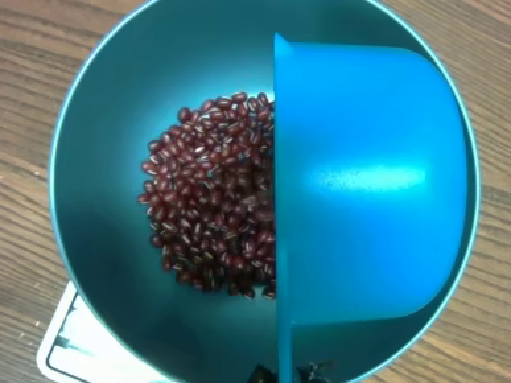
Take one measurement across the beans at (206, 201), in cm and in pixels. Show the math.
Actual size: about 9.6 cm
Edge pixels: (205, 102), (208, 291)
Size in the image = sqrt((208 - 205)^2 + (291 - 102)^2) = 189 px
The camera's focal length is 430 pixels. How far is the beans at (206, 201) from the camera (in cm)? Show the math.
Distance = focal length * actual size / size in the image = 430 * 9.6 / 189 = 21.8 cm
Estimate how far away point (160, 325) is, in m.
0.184
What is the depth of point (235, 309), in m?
0.220
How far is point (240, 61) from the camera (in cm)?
20.9
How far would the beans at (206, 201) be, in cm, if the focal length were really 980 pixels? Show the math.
Distance = focal length * actual size / size in the image = 980 * 9.6 / 189 = 49.8 cm
